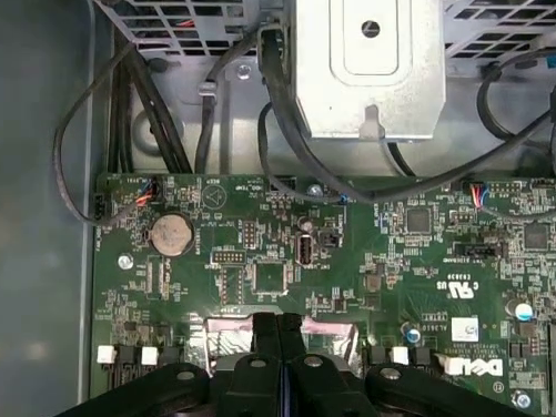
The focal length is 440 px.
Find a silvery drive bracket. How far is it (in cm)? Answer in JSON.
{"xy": [369, 22], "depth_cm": 14.4}
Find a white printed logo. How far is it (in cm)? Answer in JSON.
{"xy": [468, 369], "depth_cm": 21.3}
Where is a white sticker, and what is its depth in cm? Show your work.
Pixel: (465, 327)
Edge pixels: (451, 329), (478, 329)
Size in the image = 478 - 451 = 27 px
Actual size: about 1.4 cm
Distance = focal length * actual size / size in the image = 440 * 1.4 / 27 = 22.8 cm
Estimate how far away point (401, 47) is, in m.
0.142
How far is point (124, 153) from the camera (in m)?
0.237
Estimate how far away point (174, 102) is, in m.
0.244
